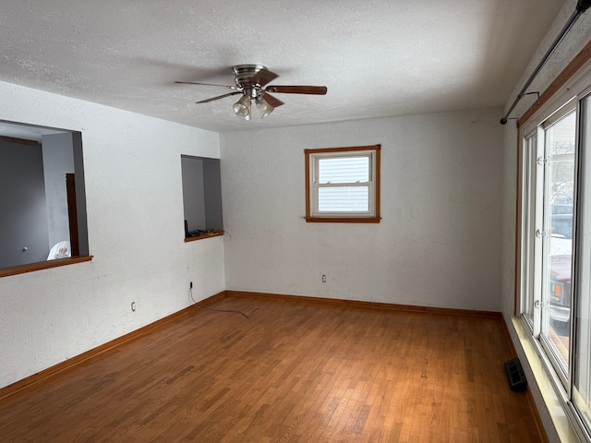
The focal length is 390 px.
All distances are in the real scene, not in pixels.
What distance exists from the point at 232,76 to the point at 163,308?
2918 millimetres

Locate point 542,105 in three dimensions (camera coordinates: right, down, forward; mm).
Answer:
(1515, -711, 2393)

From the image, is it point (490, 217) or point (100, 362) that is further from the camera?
point (490, 217)

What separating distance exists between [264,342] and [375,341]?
1.11 m

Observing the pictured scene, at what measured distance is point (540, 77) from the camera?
8.08ft

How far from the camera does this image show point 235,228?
571 cm

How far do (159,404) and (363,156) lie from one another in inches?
141

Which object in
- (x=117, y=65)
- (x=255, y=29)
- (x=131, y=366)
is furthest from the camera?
(x=131, y=366)

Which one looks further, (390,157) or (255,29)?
(390,157)

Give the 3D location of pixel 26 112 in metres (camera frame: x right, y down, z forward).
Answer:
(-2.16, -0.88, 3.13)

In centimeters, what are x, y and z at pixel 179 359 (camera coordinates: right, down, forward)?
(-106, 126, 357)

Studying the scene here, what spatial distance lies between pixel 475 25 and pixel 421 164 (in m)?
2.62

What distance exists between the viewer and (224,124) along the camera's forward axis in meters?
4.89

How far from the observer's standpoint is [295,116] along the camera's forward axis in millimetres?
4543

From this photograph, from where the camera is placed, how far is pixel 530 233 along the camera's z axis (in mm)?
3094

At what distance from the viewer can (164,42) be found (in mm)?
2266

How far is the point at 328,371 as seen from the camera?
3.26 metres

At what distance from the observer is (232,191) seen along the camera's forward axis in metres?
5.67

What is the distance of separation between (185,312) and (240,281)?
1.04 metres

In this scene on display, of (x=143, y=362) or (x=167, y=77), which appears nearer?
(x=167, y=77)

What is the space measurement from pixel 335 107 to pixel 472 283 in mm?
2577

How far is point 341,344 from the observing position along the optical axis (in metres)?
3.84

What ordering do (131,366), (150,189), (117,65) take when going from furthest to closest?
1. (150,189)
2. (131,366)
3. (117,65)
